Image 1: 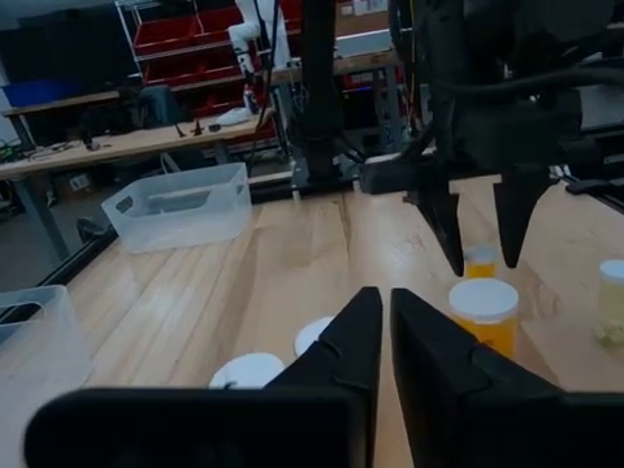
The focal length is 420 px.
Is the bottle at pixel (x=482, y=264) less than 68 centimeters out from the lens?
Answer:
Yes
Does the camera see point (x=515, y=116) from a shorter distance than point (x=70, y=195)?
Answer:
Yes
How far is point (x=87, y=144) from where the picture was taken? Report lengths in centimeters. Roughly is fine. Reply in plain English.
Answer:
Approximately 251 centimeters.
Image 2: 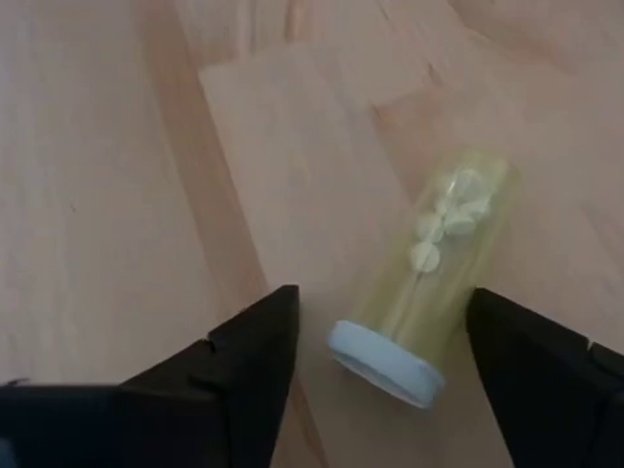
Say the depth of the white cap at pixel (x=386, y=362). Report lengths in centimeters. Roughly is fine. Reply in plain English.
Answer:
9 centimeters, roughly.
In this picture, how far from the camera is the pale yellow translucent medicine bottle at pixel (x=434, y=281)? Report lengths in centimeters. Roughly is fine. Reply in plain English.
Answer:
11 centimeters, roughly.
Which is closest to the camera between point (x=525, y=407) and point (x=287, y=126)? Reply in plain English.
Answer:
Should be point (x=525, y=407).
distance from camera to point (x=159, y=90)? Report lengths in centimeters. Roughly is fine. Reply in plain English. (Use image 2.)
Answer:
I'd say 15 centimeters.
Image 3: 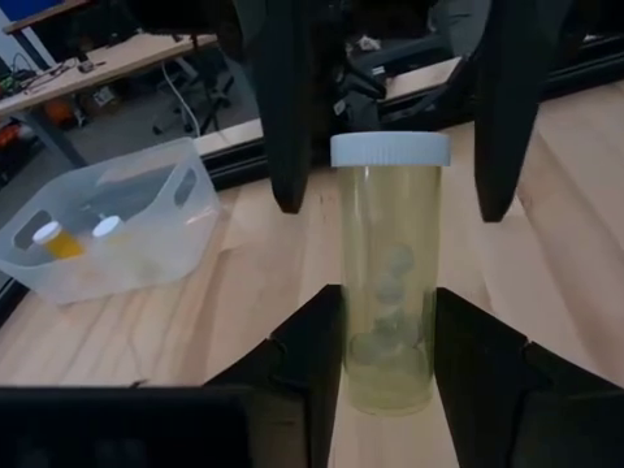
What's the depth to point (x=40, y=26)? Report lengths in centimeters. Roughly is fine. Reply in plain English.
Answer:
Around 339 centimeters.
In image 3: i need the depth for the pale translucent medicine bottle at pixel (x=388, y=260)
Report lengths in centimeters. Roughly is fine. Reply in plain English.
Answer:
Somewhere near 9 centimeters.
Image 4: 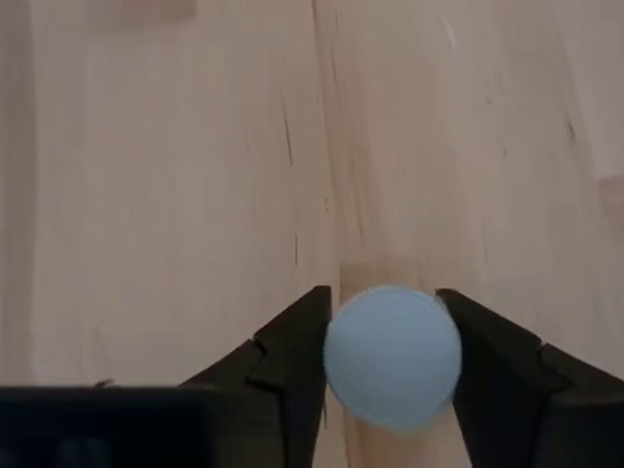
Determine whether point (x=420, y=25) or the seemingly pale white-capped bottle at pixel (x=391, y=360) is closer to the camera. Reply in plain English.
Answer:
I'd say the seemingly pale white-capped bottle at pixel (x=391, y=360).
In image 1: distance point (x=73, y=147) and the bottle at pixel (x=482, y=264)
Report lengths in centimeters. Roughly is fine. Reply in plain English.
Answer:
Just about 272 centimeters.
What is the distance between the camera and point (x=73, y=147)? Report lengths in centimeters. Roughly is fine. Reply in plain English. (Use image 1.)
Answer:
254 centimeters, roughly.
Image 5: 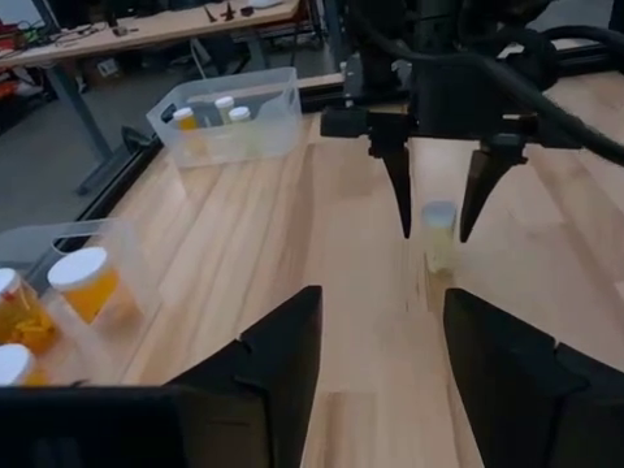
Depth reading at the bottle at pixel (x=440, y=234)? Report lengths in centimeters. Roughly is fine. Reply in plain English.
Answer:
Its depth is about 33 centimeters.
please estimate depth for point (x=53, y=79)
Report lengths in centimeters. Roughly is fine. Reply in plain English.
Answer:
That's 253 centimeters.
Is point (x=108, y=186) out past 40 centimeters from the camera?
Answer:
Yes
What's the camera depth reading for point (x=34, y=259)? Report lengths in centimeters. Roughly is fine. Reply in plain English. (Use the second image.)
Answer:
Point (x=34, y=259) sits about 13 centimeters away.
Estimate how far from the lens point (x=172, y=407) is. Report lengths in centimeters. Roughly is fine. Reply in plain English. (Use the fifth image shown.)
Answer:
Estimated at 4 centimeters.
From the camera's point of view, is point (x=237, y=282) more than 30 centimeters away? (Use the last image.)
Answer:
Yes
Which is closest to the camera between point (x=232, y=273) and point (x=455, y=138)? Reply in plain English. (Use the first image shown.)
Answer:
I'd say point (x=455, y=138).
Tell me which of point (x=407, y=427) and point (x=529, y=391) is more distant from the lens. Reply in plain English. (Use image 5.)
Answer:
That's point (x=407, y=427).
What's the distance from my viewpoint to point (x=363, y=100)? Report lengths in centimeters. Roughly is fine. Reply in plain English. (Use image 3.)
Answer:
About 47 centimeters from the camera.
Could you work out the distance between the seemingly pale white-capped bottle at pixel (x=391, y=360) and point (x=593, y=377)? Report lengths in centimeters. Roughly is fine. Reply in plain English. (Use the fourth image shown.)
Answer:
My estimate is 4 centimeters.
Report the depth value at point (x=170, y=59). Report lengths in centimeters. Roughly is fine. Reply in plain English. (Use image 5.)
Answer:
Close to 365 centimeters.
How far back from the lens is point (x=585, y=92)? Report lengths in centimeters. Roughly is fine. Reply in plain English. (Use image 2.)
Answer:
Roughly 14 centimeters from the viewpoint.
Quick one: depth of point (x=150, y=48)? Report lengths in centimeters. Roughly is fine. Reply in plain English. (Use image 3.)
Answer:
That's 198 centimeters.
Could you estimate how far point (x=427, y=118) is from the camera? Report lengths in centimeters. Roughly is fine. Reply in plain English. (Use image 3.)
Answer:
45 centimeters or so.
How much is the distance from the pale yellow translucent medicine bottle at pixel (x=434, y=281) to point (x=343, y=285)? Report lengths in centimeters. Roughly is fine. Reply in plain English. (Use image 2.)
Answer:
Around 3 centimeters, point to point.
